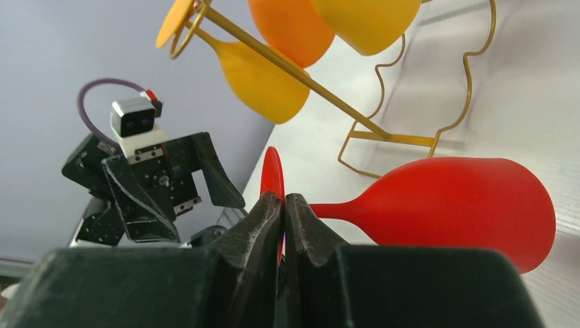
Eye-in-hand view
camera-to-spot at pixel (x=38, y=241) distance: 67.8 cm
distance from camera to the spot at pixel (x=54, y=134): 64.3 cm
measured distance the spot at pixel (x=443, y=310) to the spot at pixel (x=349, y=69): 64.5 cm
range to the spot at pixel (x=438, y=40): 46.0 cm
distance from camera to the spot at pixel (x=349, y=69): 62.7 cm
depth diff the spot at pixel (x=407, y=101) - the spot at pixel (x=443, y=310): 43.7 cm
